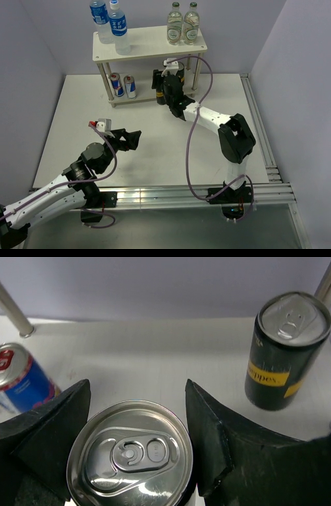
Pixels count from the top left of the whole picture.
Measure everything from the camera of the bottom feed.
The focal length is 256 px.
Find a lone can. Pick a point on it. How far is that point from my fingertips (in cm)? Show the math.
Where the fingertips would meet: at (136, 387), depth ≈ 14.9 cm
Lone can: at (287, 354), depth ≈ 20.2 cm
Forward = object depth − fingertip depth = 20.2 − 14.9 = 5.3 cm
Right of the fingertips ≈ 11.7 cm
Down from the fingertips ≈ -2.0 cm
Straight-line distance = √(forward² + right² + down²) = √(5.3² + 11.7² + (-2.0)²) = 13.0 cm
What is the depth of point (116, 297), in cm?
44.8
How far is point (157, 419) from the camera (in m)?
0.108
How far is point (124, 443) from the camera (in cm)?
9.8
